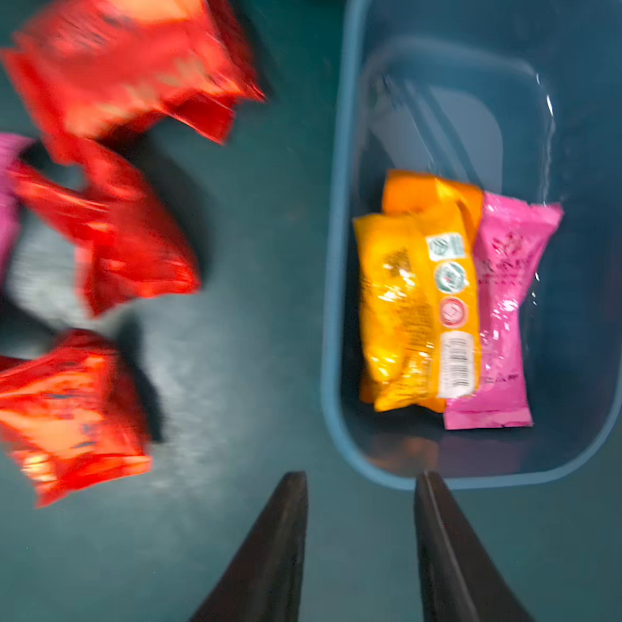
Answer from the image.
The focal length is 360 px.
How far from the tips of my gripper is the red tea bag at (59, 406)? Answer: 157 mm
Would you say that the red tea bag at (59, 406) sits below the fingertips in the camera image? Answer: No
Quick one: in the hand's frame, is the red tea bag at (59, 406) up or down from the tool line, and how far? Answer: 33 mm down
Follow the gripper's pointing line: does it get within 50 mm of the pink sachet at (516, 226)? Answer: No
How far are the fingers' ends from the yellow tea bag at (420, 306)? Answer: 105 mm
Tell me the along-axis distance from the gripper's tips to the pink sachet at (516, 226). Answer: 140 mm
